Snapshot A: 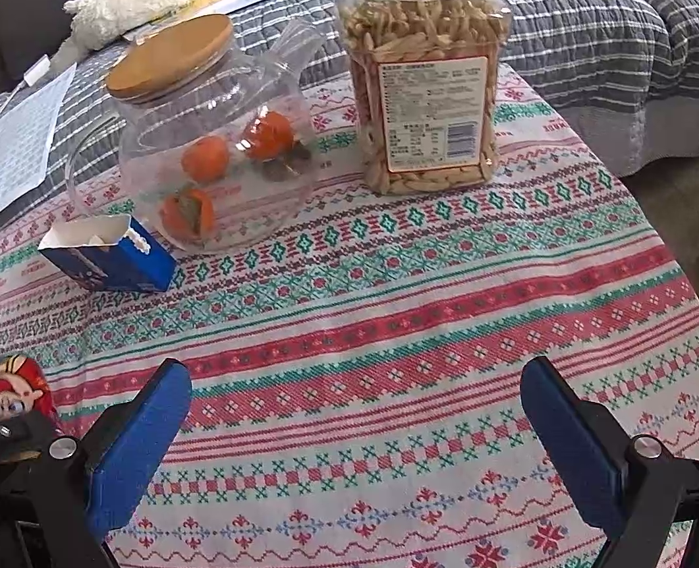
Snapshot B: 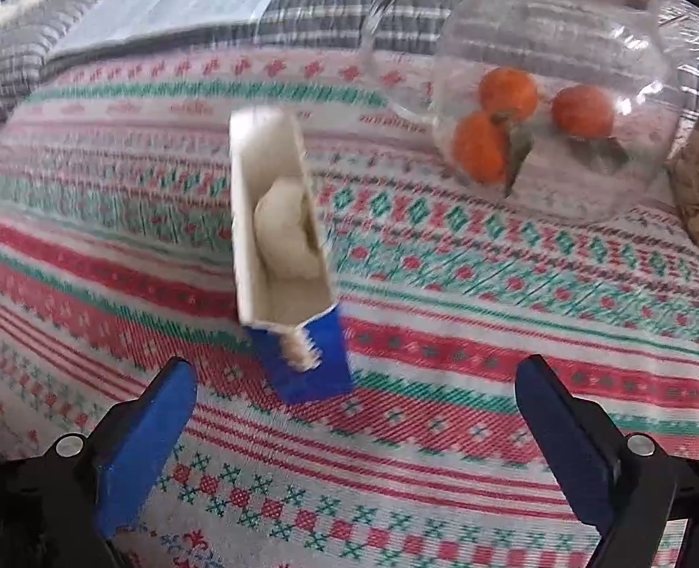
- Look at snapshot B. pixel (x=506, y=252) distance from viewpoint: 6.6 inches
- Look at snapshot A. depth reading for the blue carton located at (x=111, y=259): 8.6 inches
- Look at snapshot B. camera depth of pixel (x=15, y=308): 6.5 inches
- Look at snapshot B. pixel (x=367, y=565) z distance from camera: 4.0 inches
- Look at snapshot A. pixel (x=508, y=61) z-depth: 13.5 inches
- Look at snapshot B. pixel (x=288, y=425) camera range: 5.1 inches
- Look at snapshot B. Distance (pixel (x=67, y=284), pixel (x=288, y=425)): 5.5 inches
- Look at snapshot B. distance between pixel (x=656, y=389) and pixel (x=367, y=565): 5.0 inches
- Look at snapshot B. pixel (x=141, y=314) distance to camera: 6.4 inches
